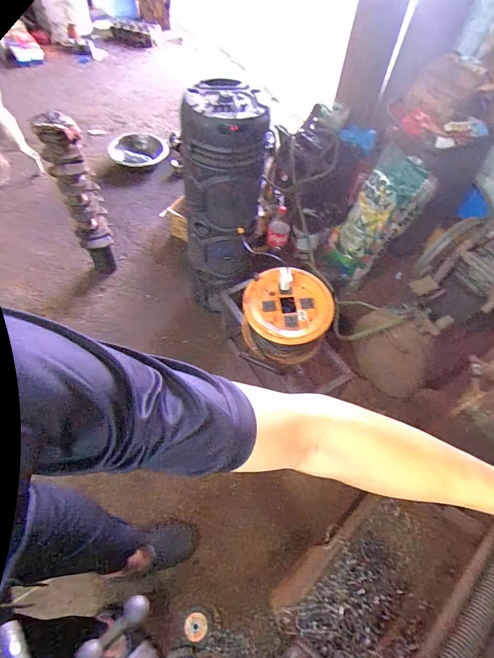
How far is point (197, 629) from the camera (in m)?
1.100
